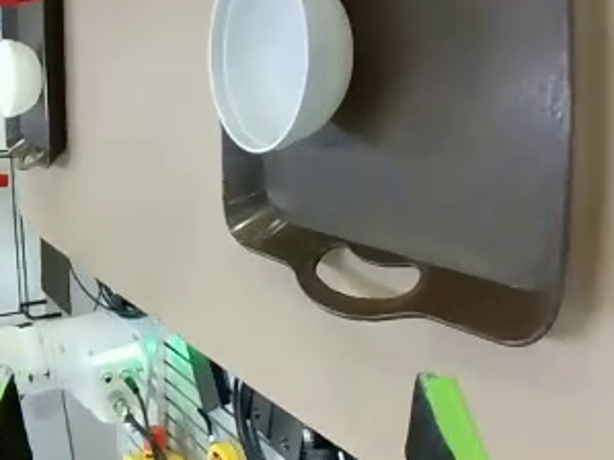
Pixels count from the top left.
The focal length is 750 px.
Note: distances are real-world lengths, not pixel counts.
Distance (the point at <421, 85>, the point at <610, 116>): 0.113 meters
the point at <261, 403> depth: 0.848 meters
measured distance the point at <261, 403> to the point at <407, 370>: 0.460 meters
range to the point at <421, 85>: 0.377 meters
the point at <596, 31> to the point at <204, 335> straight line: 0.445 meters
